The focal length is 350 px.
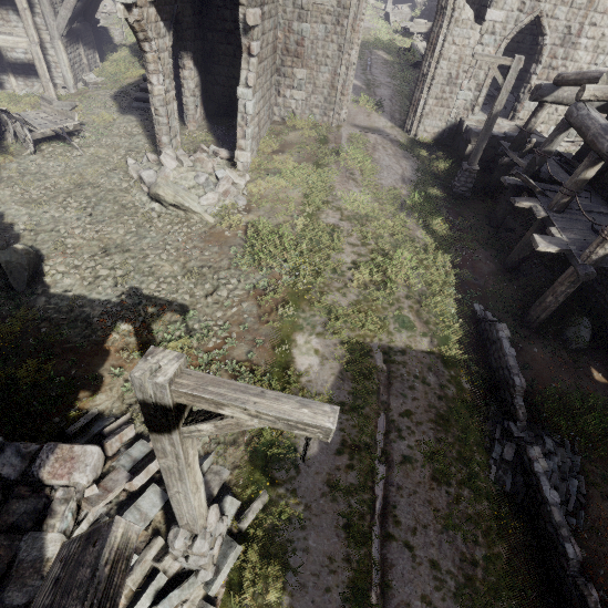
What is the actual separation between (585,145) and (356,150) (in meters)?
8.39

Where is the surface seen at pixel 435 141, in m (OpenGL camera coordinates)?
(6.54, 8.08, -17.07)

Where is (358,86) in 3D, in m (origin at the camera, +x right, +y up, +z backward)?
(3.25, 12.97, -20.51)

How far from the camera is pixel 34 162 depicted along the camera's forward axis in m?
13.3

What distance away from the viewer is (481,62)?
48.5 feet

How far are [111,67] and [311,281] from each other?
22.4 m

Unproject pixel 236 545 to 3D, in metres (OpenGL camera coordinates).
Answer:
(-1.05, -3.77, -5.76)

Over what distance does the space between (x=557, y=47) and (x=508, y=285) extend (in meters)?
11.5

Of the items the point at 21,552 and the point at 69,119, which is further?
the point at 69,119

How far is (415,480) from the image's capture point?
6.83 m

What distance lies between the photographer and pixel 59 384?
7458 millimetres

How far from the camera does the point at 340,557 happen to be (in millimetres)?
5937

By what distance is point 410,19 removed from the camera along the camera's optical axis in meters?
35.3

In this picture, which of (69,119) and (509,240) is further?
(69,119)

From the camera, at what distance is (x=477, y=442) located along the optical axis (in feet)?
24.6

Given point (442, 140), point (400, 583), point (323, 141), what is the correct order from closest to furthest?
point (400, 583) → point (323, 141) → point (442, 140)

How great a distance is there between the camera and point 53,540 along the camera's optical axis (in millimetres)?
4979

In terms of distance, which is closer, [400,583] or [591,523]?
[400,583]

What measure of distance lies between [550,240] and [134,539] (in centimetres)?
1027

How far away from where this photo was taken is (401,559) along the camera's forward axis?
6.01 meters

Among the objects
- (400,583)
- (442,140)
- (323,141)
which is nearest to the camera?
(400,583)

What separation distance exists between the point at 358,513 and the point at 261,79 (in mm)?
14261

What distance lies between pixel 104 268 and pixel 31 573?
696 centimetres
